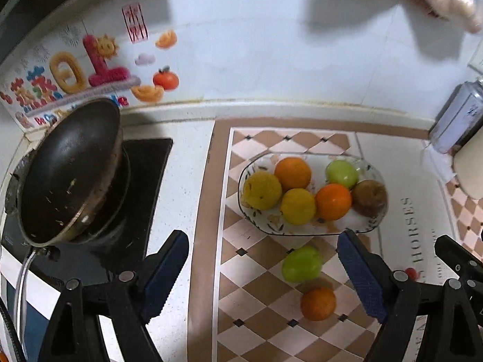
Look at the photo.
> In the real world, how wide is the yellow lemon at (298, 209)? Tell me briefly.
Probably around 5 centimetres.
